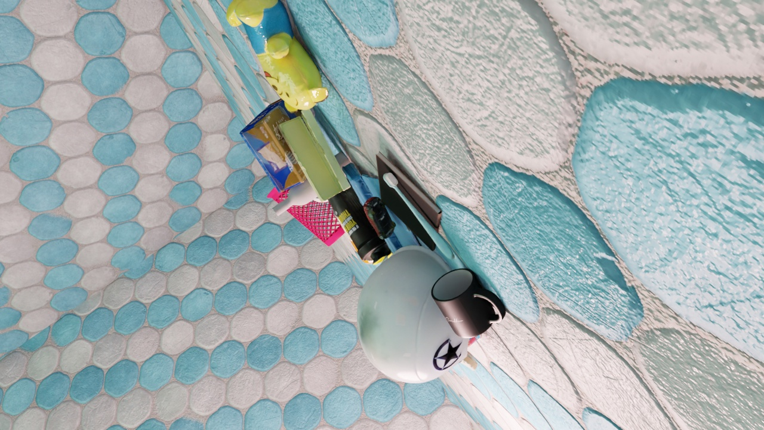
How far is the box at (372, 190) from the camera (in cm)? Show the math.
Opposite edges: (349, 164), (405, 245)
Actual span across the line of sight ≈ 20.7 cm
Apparent span = √((405 - 349)² + (245 - 164)²) = 98 px
Focal length ≈ 550 px
Distance = focal length × actual span / apparent span = 550 × 20.7 / 98 = 116.2 cm
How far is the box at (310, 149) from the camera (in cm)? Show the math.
Opposite edges: (293, 118), (335, 195)
Actual span across the line of sight ≈ 18.5 cm
Apparent span = √((335 - 293)² + (195 - 118)²) = 88 px
Distance = focal length × actual span / apparent span = 550 × 18.5 / 88 = 115.6 cm
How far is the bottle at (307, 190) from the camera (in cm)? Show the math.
Opposite edges: (277, 216), (351, 160)
Actual span across the line of sight ≈ 20.4 cm
Apparent span = √((351 - 277)² + (216 - 160)²) = 93 px
Distance = focal length × actual span / apparent span = 550 × 20.4 / 93 = 120.6 cm
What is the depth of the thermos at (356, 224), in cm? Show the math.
Opposite edges: (339, 193), (380, 261)
Actual span across the line of sight ≈ 19.4 cm
Apparent span = √((380 - 339)² + (261 - 193)²) = 79 px
Distance = focal length × actual span / apparent span = 550 × 19.4 / 79 = 135.1 cm
